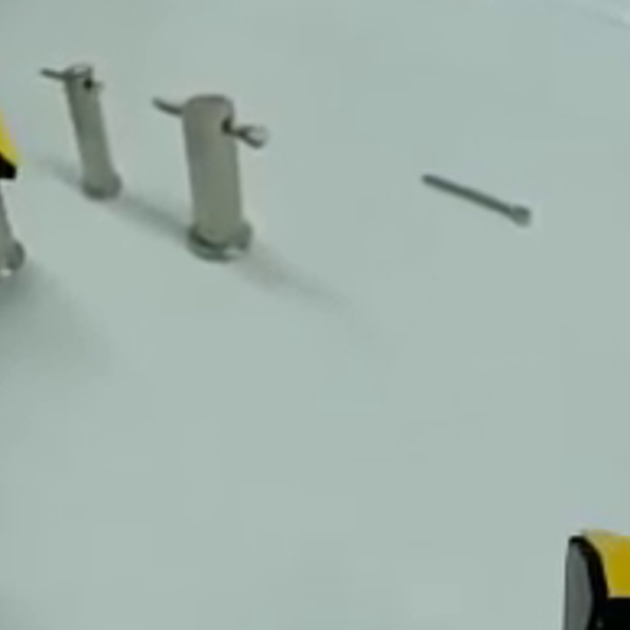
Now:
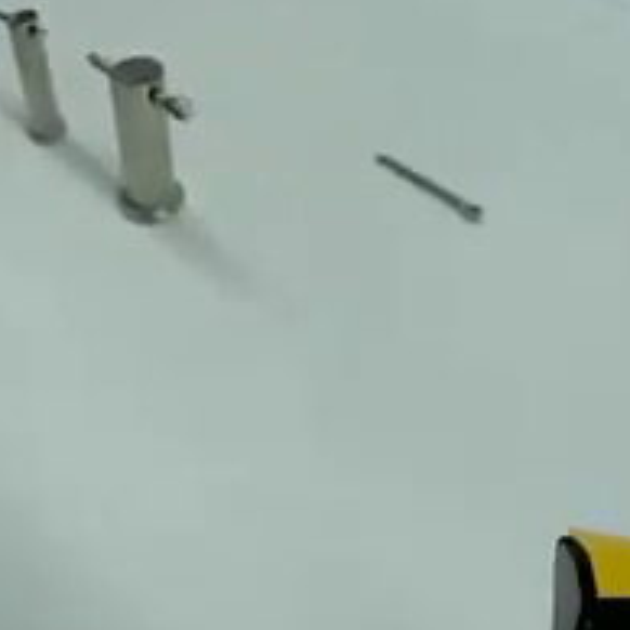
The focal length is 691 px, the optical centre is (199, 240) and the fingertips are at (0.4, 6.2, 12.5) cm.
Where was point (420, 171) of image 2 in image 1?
[465, 185]
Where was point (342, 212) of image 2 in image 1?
[402, 229]
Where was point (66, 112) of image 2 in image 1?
[121, 167]
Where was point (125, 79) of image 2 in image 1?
[195, 116]
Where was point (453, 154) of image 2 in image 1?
[489, 163]
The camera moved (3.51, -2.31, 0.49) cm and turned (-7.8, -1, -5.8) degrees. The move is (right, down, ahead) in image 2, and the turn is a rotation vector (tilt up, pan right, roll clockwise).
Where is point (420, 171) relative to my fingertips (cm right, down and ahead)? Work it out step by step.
Same point in image 1: (465, 185)
Lens distortion: too large to triangulate
Estimated depth ~ 28.6 cm
Right of the camera ~ 9.5 cm
Down from the camera ~ -3.0 cm
Offset = (right, down, depth) - fingertips = (9.5, -3.0, 28.6) - (0.4, 6.2, 12.5) = (9.1, -9.2, 16.1) cm
Between the fingers? no
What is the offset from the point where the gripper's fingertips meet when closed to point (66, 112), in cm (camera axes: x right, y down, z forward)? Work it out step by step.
Same point in image 1: (121, 167)
Lens distortion: small
With the camera's turn undone = (121, 167) rotated by (7.8, 1, 5.8) degrees = (144, 63)
Disparity in x = 144 - 66 = 78 px
Pixels from centre = 144 - 199 = -55 px
Depth = (focal length * move right - pixels from centre * move ahead) / disparity = (691 * 3.51 - (-55) * 0.49) / 78 = (2425.41 - (-26.95)) / 78 = 2452.36 / 78 = 31.4 cm
Right of the camera ~ -6.2 cm
Down from the camera ~ -6.0 cm
Offset = (right, down, depth) - fingertips = (-6.2, -6.0, 31.4) - (0.4, 6.2, 12.5) = (-6.6, -12.2, 18.9) cm
Between the fingers? no
